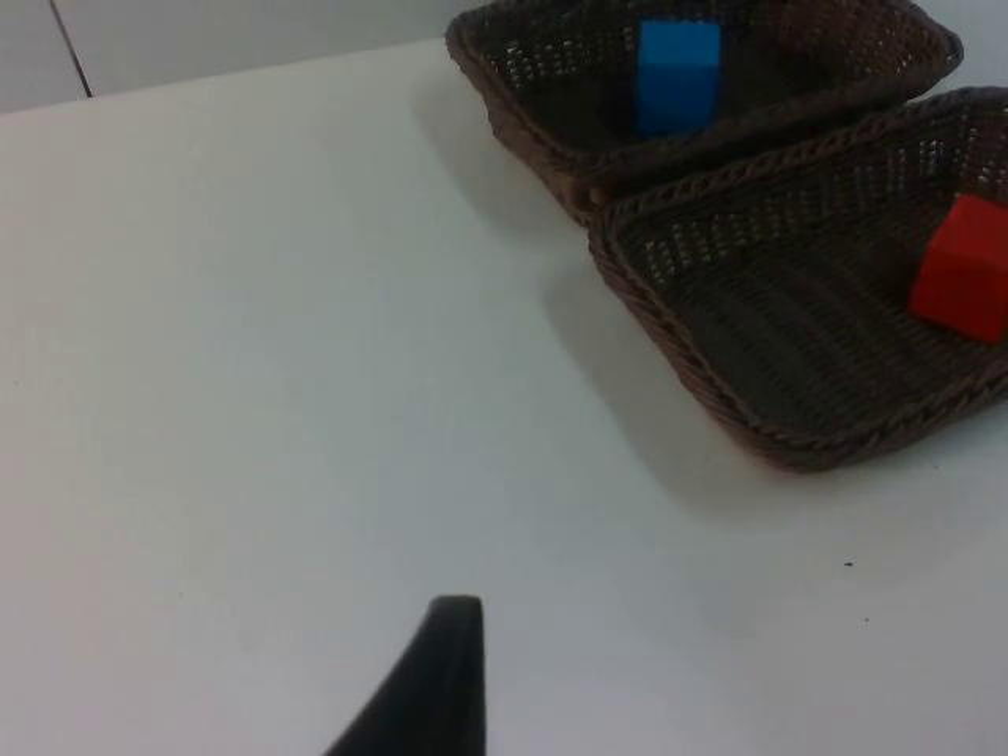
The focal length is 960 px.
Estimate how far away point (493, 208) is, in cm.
61.7
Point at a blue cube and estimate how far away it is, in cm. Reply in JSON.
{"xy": [678, 74], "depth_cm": 59.4}
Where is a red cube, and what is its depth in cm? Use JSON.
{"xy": [961, 268], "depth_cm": 49.2}
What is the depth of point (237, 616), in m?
0.432
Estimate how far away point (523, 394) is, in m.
0.514
